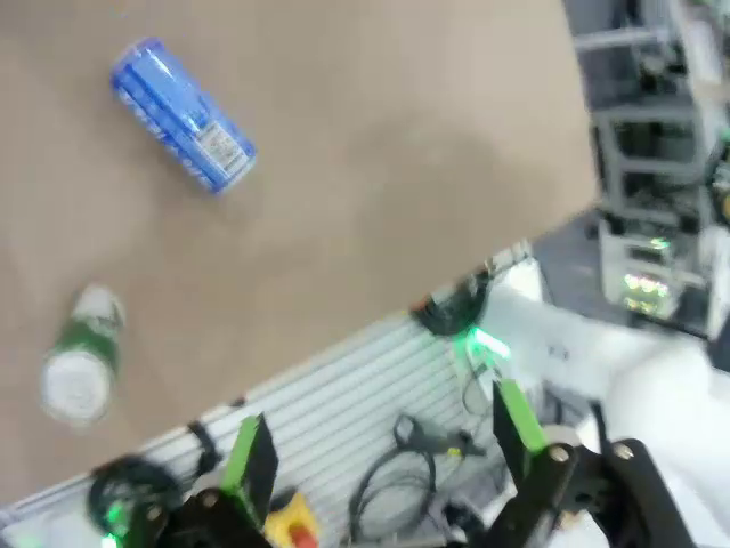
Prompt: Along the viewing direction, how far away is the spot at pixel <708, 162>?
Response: about 1411 mm

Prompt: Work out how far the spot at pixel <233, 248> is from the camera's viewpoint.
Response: about 364 mm

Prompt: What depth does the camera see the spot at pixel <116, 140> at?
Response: about 289 mm

